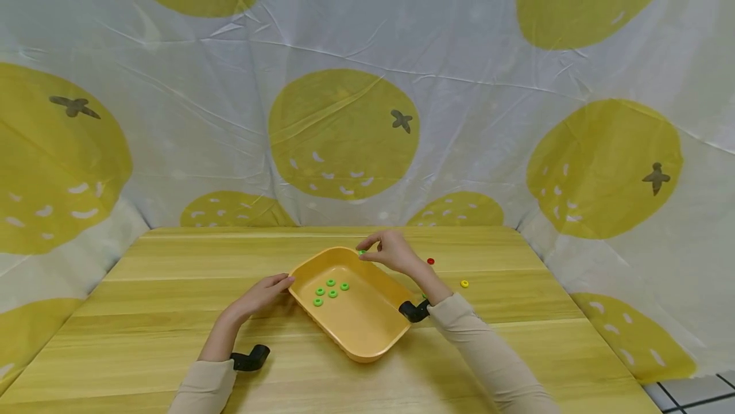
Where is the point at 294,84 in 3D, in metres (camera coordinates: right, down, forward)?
(-0.145, -0.245, 0.488)

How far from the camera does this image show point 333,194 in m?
0.67

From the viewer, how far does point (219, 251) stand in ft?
2.12

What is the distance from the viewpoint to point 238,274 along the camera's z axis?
59.3 cm

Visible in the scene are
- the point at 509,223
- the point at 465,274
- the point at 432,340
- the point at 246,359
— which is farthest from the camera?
the point at 509,223

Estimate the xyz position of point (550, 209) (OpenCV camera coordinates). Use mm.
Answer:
(449, 5, 694)

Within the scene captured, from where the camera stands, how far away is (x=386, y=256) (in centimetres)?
46.8

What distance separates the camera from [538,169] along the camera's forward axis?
673mm

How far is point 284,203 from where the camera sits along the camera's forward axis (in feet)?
2.24

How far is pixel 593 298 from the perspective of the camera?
1.918 ft

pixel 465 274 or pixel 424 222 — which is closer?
pixel 465 274

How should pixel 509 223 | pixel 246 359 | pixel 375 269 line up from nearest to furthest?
pixel 246 359
pixel 375 269
pixel 509 223

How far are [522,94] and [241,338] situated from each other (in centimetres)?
76.1

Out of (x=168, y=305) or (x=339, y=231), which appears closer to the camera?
(x=168, y=305)

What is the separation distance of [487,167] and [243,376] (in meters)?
0.69

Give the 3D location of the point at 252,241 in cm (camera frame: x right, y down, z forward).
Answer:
(-30.8, 9.5, 68.2)

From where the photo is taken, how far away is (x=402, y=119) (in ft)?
1.87

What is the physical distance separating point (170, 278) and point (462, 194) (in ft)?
2.31

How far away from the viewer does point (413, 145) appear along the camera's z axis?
615 mm

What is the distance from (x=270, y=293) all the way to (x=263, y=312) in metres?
0.10

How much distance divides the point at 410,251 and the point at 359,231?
0.28m

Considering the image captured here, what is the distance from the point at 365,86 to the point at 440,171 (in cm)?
28.9

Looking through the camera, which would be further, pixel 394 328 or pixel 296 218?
pixel 296 218
